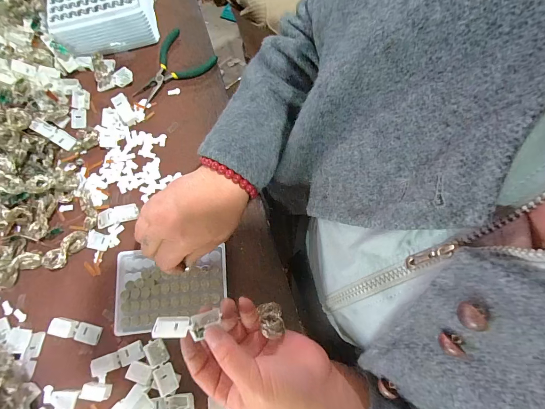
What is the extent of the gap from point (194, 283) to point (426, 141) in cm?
28.0

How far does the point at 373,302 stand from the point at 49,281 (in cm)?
37.5

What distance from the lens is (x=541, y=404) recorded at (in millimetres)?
139

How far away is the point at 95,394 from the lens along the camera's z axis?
1.030 feet

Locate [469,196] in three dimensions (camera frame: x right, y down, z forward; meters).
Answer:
(0.097, -0.004, 0.145)

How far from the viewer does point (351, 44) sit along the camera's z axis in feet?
0.631

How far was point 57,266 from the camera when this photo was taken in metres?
0.361

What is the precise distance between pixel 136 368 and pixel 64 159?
287 millimetres

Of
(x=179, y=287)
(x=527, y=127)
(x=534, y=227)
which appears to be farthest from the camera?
(x=179, y=287)

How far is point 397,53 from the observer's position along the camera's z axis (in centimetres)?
17.1

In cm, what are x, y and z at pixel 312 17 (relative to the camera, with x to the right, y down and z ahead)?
(4.0, -18.6, 29.4)

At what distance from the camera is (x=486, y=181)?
138 millimetres

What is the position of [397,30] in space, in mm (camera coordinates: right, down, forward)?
(70, -97, 164)

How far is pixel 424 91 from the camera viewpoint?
0.170 metres

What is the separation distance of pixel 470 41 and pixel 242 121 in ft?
0.619

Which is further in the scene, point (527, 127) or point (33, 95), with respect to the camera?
point (33, 95)

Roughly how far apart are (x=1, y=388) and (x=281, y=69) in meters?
0.410

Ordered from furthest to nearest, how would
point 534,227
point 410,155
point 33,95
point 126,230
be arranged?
point 33,95 > point 126,230 > point 410,155 > point 534,227

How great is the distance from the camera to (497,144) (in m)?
0.133

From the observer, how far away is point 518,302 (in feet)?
0.429

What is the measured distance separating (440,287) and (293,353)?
0.136 metres

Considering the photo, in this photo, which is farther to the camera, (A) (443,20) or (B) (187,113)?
(B) (187,113)

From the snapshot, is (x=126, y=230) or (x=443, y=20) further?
(x=126, y=230)
